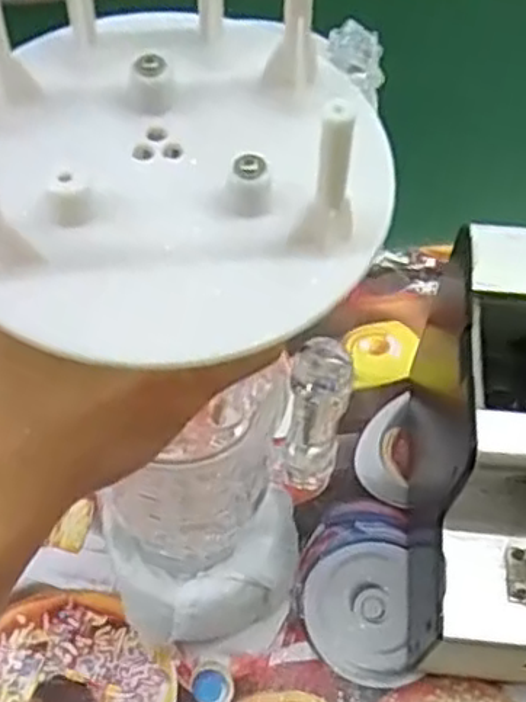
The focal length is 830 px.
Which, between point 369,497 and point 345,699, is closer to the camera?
point 345,699

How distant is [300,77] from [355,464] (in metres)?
0.31

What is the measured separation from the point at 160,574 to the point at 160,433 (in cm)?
18.9

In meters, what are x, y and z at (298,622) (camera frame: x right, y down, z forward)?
(0.019, 0.146, 0.437)

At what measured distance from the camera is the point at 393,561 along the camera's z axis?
17.82 inches

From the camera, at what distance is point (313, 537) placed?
0.46 meters

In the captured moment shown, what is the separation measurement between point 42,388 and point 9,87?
74 millimetres

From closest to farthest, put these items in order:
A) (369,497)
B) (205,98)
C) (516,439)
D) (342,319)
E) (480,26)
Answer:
(205,98), (516,439), (369,497), (342,319), (480,26)

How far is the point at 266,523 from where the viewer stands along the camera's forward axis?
1.309 ft

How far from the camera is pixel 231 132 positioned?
204 millimetres

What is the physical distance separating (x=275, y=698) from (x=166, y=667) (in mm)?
59

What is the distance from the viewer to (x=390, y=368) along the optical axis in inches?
20.36

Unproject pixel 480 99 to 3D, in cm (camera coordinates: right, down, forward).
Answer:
(15.9, -18.3, 63.3)

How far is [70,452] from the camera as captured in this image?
0.735 ft

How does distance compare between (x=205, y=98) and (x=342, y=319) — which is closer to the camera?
(x=205, y=98)

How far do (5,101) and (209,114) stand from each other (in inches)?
1.92

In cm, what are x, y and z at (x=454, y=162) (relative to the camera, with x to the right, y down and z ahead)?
(14.0, -13.7, 62.8)

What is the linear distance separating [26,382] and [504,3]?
23.79 inches

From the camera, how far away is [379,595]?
444mm

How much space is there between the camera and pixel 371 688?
41.8 cm

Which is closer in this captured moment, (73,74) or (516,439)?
(73,74)

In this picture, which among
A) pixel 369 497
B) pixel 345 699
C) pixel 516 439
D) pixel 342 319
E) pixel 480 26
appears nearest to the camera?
pixel 516 439

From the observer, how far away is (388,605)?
1.447 feet
